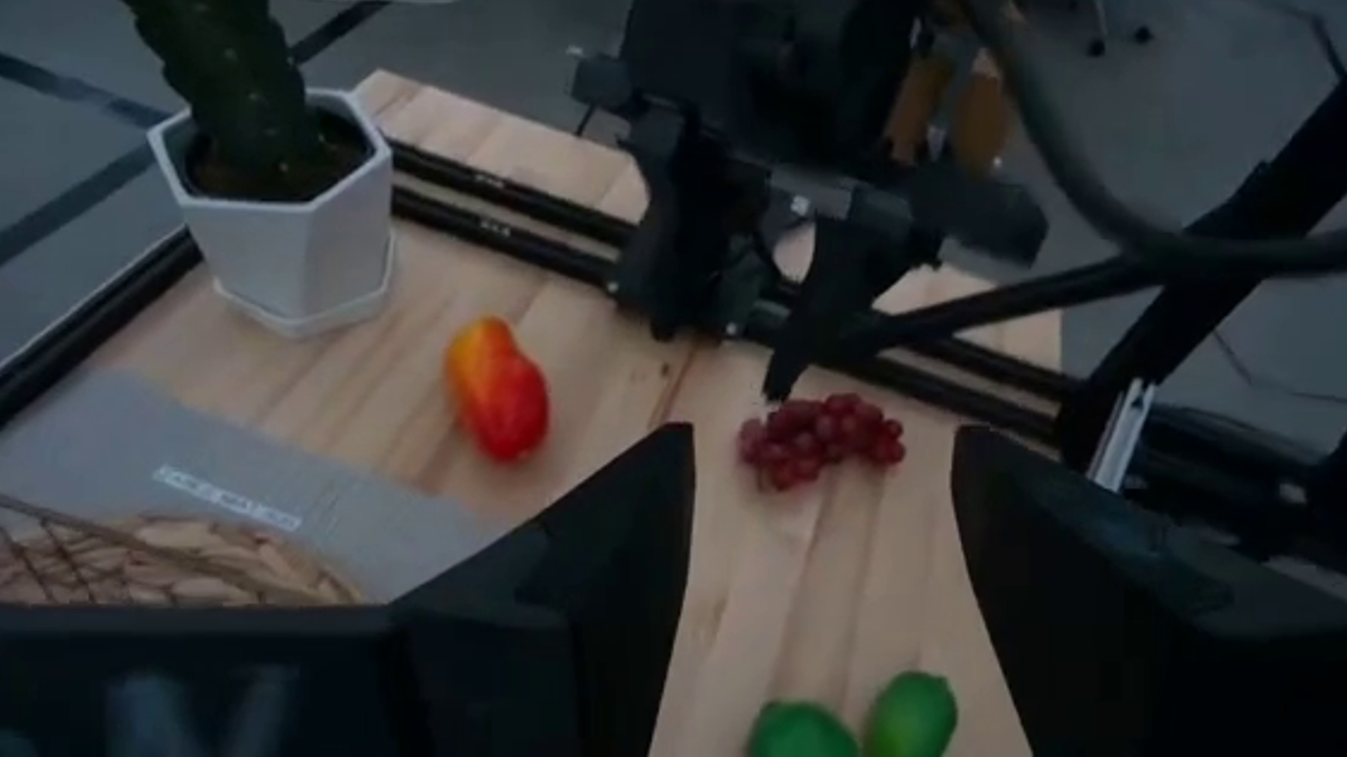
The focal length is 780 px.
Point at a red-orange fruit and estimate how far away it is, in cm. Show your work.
Position in the image: (499, 384)
Edge pixels: (456, 419), (535, 365)
Size in the image = sqrt((535 - 456)^2 + (419 - 365)^2) = 96 px
Actual size: about 6.7 cm
Distance from the camera = focal length * actual size / size in the image = 780 * 6.7 / 96 = 54.4 cm
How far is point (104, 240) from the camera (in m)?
1.606
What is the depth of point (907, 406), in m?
0.690
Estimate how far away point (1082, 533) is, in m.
0.073
